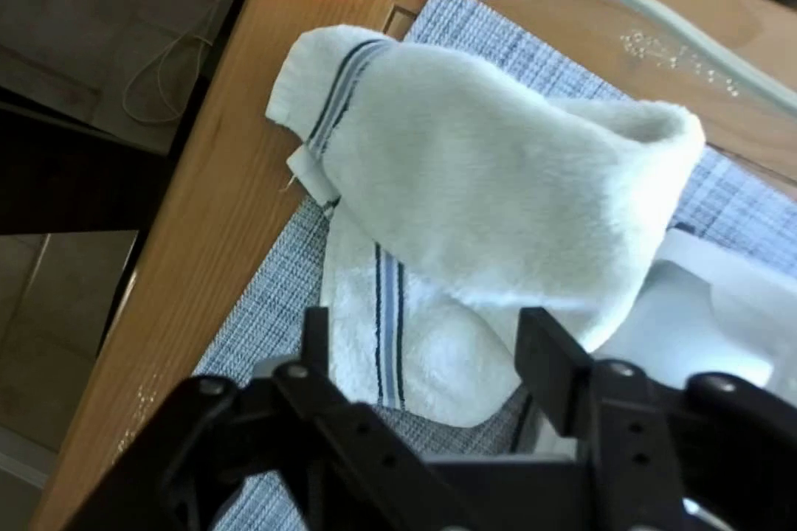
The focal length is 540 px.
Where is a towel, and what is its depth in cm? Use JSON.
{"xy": [479, 170], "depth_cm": 27.8}
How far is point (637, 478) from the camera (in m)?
0.081
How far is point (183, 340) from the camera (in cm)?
34.5
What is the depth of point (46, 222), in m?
0.489
